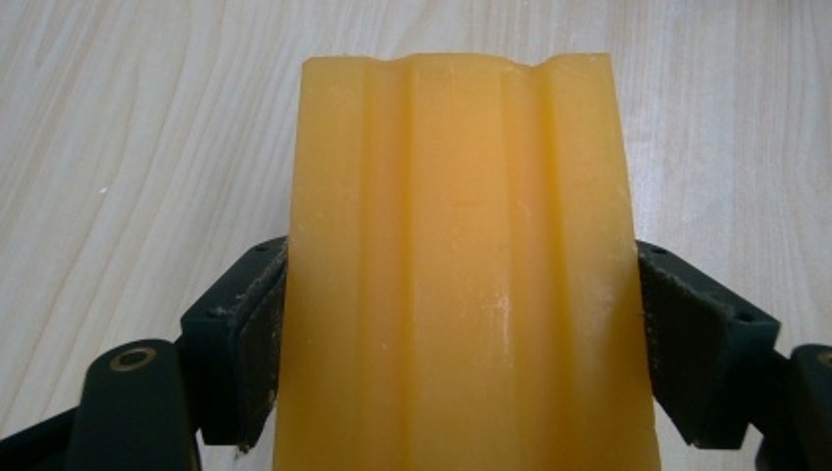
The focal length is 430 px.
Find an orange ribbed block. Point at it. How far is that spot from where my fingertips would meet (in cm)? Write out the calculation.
Where the fingertips would meet: pixel (452, 264), depth ≈ 11.4 cm
Orange ribbed block: pixel (464, 366), depth ≈ 7.4 cm
Forward = object depth - fingertip depth = 7.4 - 11.4 = -4.0 cm
Right of the fingertips ≈ -0.1 cm
Down from the fingertips ≈ 1.5 cm
Total distance = √(forward² + right² + down²) = √((-4.0)² + (-0.1)² + 1.5²) = 4.3 cm
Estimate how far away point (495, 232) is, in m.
0.080
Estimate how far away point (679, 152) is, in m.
0.181
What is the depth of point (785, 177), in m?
0.177
